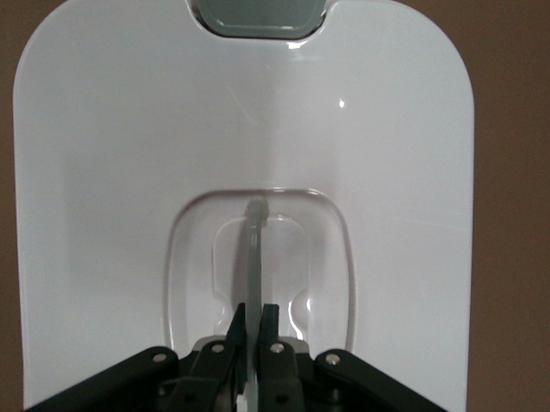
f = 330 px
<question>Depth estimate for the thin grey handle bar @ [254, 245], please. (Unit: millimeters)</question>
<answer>approximately 169 millimeters</answer>
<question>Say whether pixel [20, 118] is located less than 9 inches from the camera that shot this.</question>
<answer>yes</answer>
